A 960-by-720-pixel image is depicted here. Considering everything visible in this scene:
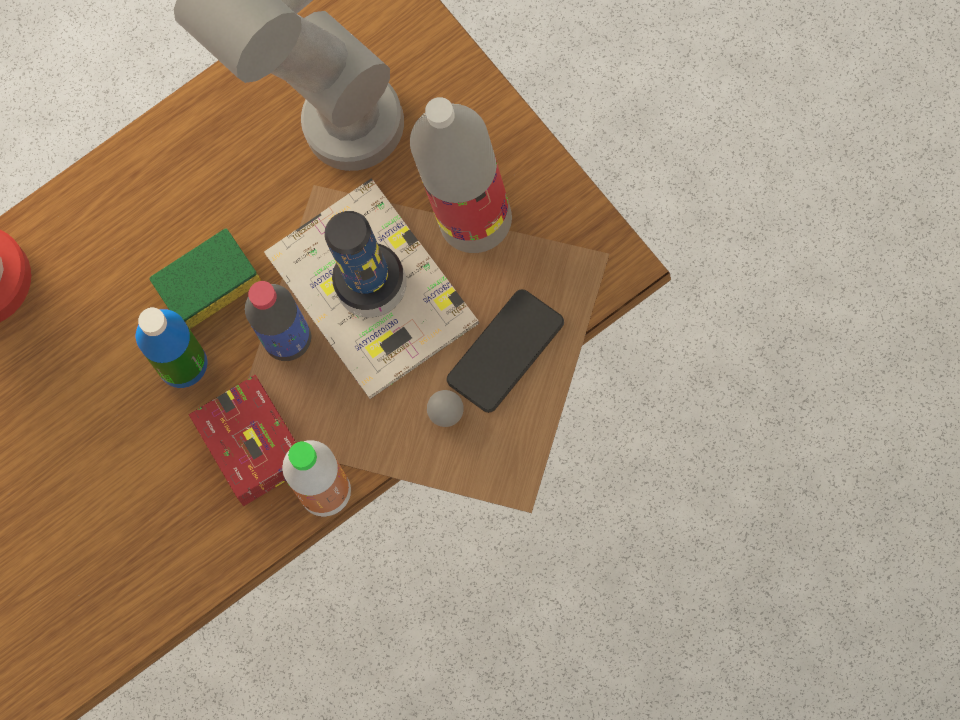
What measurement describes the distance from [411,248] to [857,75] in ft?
3.777

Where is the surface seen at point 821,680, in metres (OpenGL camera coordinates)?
(0.486, -0.456, -3.665)

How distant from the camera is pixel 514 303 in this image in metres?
3.038

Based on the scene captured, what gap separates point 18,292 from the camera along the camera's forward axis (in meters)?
3.103

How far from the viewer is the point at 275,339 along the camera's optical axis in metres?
2.987

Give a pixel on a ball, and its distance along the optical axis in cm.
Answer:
(445,408), 297.0 cm

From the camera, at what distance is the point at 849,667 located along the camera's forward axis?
12.027 feet

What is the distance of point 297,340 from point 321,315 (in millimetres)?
59

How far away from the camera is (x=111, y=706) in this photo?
3784 mm

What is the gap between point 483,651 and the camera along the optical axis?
3.741 meters

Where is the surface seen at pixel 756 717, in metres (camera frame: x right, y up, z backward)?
(0.393, -0.508, -3.659)

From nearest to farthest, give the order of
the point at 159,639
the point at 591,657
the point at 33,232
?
the point at 159,639 < the point at 33,232 < the point at 591,657

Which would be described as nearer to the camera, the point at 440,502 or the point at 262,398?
the point at 262,398

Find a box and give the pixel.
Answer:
(245, 438)

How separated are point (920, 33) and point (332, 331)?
134.3 centimetres

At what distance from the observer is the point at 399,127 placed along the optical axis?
3116 millimetres

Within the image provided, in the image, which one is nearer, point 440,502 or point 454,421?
point 454,421

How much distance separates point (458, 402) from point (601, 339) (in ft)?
3.037

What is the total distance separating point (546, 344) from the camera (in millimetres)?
3017
